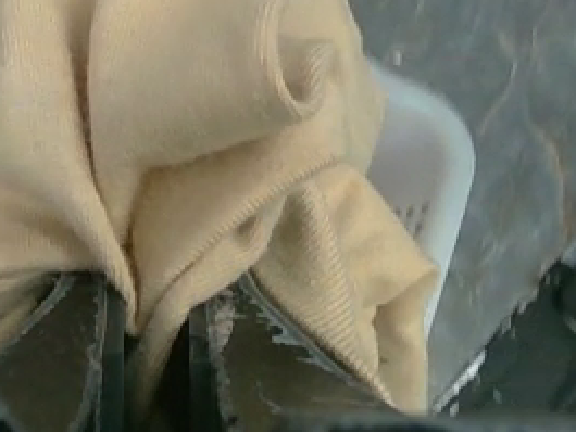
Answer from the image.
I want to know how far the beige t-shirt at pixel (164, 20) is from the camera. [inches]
Roughly 3.9 in.

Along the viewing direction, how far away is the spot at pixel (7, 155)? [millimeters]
Depth: 99 mm.

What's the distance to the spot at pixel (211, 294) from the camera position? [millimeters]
It's 106 mm away.

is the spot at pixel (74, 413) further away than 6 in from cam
no

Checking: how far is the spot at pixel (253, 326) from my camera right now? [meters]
Somewhere near 0.096 m.

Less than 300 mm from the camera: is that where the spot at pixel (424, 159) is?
no

